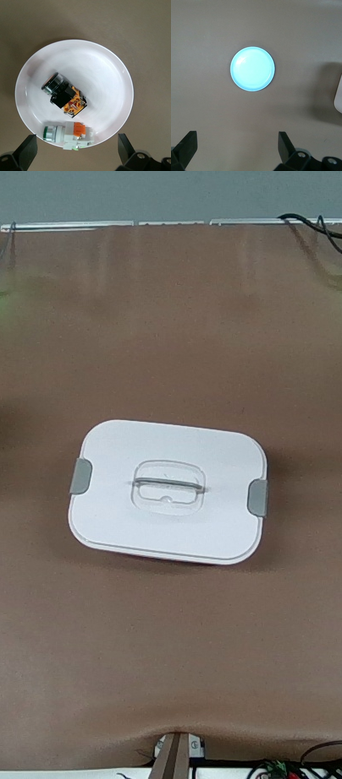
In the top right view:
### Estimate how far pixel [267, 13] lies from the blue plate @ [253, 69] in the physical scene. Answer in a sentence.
Taking depth into account, the blue plate @ [253, 69] and pixel [267, 13] are 23.6 cm apart.

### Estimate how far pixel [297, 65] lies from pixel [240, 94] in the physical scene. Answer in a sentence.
Taking depth into account, pixel [240, 94] and pixel [297, 65] are 27.4 cm apart.

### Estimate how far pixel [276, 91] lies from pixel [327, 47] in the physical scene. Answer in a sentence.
Taking depth into account, pixel [327, 47] and pixel [276, 91] are 27.5 cm apart.

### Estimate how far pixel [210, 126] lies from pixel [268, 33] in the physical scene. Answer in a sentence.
Taking depth into account, pixel [268, 33] and pixel [210, 126] are 49.1 cm apart.

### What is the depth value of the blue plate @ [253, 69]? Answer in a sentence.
The blue plate @ [253, 69] has a depth from the camera of 59.2 cm.

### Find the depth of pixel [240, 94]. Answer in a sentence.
The distance between the camera and pixel [240, 94] comes out to 61.0 cm.

